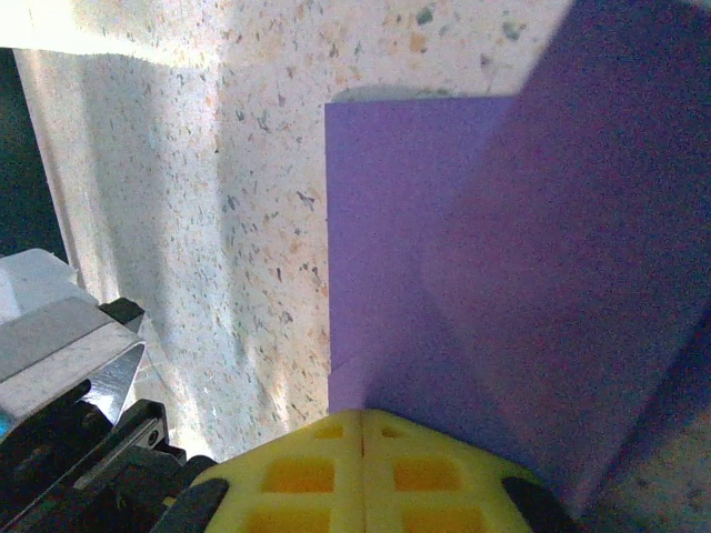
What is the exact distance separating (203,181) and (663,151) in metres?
0.128

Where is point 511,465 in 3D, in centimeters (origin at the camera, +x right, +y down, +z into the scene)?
(2.4, 3.0, 6.6)

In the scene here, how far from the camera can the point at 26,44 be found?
37.0 centimetres

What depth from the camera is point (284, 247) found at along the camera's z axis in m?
0.109

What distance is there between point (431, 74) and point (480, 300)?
3.4cm

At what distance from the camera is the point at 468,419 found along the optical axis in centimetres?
7.3

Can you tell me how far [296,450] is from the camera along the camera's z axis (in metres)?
0.072

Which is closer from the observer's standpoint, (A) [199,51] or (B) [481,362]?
(B) [481,362]

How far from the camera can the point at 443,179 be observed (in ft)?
0.213

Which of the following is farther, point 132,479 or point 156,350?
point 156,350

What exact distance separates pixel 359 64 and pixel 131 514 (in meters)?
0.142

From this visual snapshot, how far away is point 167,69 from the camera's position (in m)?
0.144

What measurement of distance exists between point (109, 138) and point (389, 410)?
0.221 metres

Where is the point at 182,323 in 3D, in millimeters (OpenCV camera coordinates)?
(-80, 24, 198)

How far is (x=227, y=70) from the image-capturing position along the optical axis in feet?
0.367

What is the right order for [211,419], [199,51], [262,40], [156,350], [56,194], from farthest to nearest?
[56,194] > [156,350] > [211,419] > [199,51] > [262,40]

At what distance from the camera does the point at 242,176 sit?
0.388ft

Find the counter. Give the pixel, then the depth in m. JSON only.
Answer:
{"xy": [222, 167], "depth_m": 0.127}
